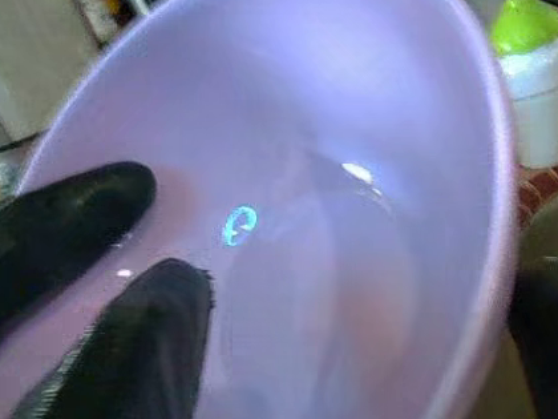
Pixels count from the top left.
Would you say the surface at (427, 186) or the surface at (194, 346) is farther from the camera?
That would be the surface at (427, 186).
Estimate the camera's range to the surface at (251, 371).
It's 157mm away.
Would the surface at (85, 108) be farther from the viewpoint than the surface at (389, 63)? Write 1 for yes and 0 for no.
1
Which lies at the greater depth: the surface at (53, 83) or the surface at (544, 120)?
Farther: the surface at (53, 83)
